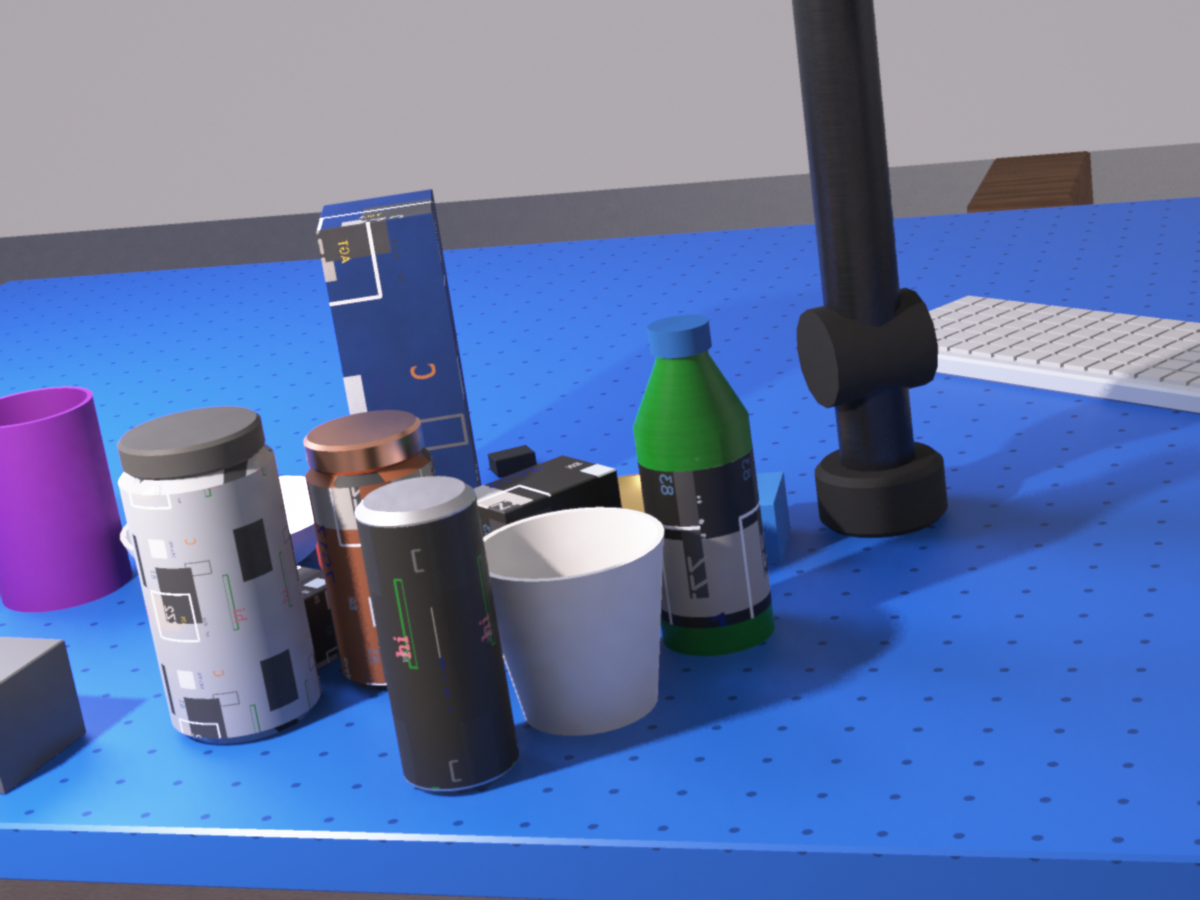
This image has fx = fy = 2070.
The true width of the jar at column 218, row 573 is 73 mm.
For the bottle at column 702, row 496, the width is 56 mm.
Between the jar at column 218, row 573 and the box at column 398, row 320, the one lying at greater depth is the box.
In the real scene, the jar at column 218, row 573 and the box at column 398, row 320 are separated by 265 mm, point to point.
When the jar at column 218, row 573 is compared to the can at column 438, row 633, the one with the greater longest dimension is the jar.
In reality, the can at column 438, row 633 is 52 mm wide.
The estimated distance from the bottle at column 702, row 496 to the can at column 438, row 633 is 168 mm.
